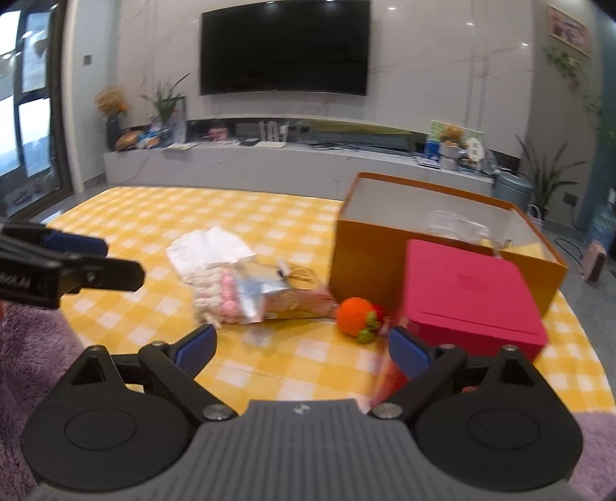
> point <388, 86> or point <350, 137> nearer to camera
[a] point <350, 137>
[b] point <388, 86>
b
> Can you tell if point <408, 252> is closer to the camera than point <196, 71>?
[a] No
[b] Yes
b
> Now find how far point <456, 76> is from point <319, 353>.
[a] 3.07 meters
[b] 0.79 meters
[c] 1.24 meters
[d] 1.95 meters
d
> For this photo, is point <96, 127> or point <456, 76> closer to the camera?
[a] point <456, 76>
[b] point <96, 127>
a
